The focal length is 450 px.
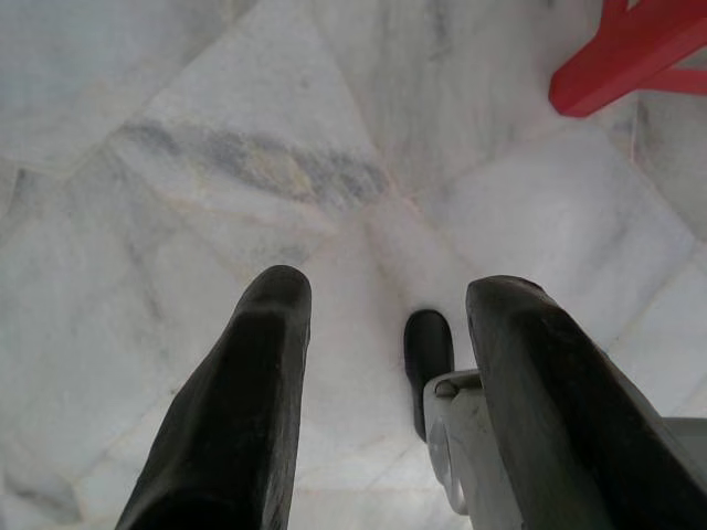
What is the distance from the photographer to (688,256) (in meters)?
0.670

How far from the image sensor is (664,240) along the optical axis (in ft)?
2.187

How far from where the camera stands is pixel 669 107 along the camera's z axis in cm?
66.5

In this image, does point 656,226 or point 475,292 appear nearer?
point 475,292

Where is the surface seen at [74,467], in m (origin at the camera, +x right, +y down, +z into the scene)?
(-0.417, 0.301, 0.655)

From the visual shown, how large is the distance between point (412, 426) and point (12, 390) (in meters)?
0.584

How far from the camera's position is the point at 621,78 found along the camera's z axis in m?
0.545

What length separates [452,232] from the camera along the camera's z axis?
0.650m

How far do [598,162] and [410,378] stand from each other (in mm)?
419

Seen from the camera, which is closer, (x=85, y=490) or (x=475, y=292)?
(x=475, y=292)

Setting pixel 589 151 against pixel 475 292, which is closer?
pixel 475 292

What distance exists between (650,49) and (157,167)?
2.082 ft

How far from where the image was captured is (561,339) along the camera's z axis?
2.64 inches

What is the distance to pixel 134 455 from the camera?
65.6 centimetres

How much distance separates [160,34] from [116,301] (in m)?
0.388

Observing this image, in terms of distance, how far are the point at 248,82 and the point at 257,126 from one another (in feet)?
0.213

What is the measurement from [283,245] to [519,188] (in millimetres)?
353

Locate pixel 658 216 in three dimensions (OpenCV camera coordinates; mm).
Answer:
(450, -69, 665)

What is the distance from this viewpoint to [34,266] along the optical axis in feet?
2.097

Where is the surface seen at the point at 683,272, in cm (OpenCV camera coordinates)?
(48.9, 1.3, 66.9)

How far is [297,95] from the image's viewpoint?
25.27 inches
